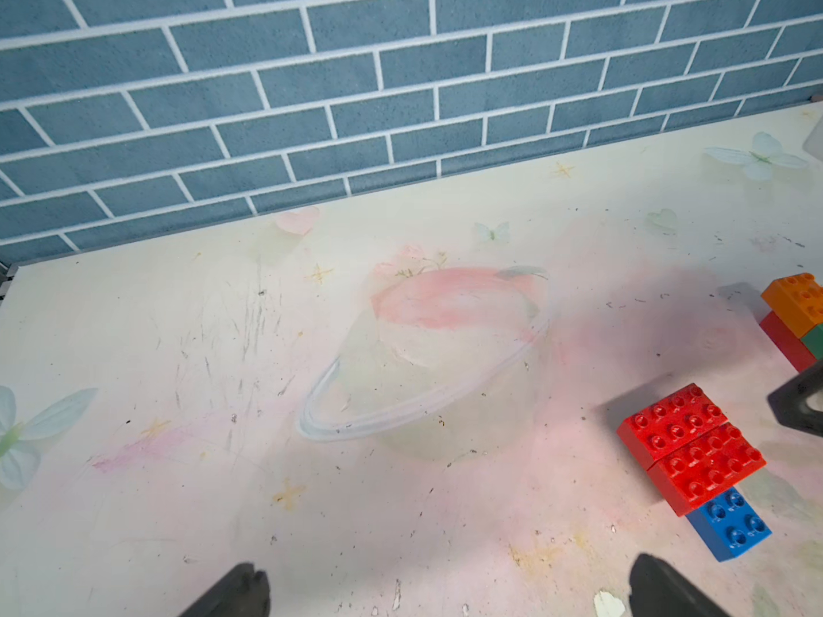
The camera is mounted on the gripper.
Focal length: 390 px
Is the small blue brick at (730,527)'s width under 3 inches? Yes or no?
yes
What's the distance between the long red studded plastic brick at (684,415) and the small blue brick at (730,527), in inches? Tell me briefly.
Around 2.6 inches, point to point.
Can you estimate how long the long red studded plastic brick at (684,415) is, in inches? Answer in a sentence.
It's 2.5 inches long.
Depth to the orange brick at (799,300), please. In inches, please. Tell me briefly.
12.3 inches or so.
